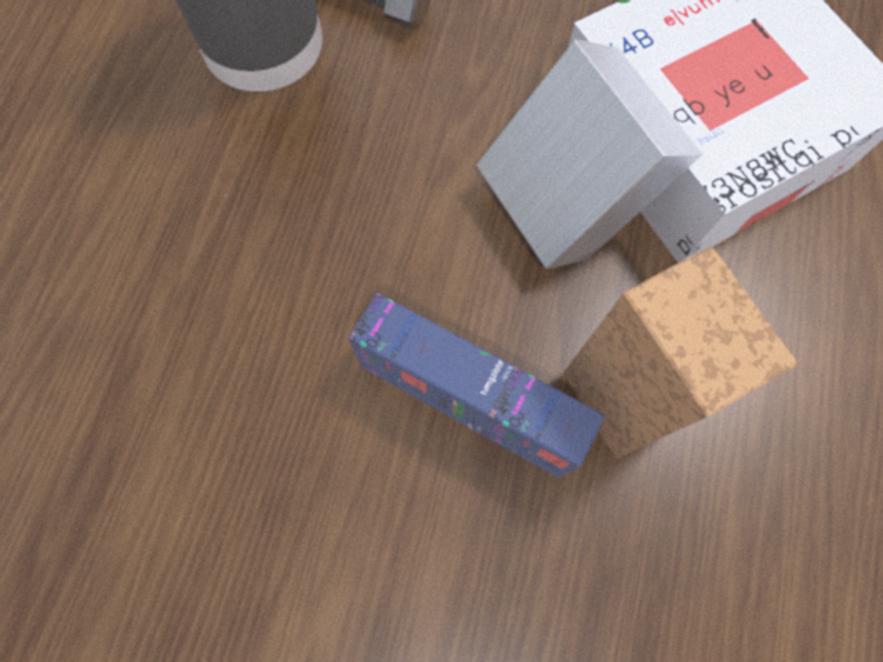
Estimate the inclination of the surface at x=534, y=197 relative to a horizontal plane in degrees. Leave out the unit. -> 54
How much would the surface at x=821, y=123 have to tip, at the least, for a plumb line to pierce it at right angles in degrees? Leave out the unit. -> 0
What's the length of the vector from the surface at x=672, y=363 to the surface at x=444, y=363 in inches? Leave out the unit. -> 3.4
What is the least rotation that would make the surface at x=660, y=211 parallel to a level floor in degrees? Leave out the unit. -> 90
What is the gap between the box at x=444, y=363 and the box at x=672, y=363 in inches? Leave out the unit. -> 0.3
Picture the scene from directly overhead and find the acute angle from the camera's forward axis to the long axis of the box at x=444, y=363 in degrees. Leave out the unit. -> 62
